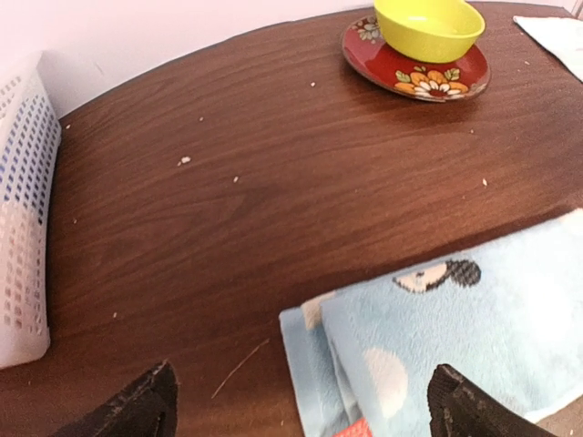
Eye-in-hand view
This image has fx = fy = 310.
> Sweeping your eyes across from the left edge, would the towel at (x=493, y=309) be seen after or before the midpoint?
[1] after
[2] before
1
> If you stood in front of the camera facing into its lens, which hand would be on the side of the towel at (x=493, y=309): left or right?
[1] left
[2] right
1
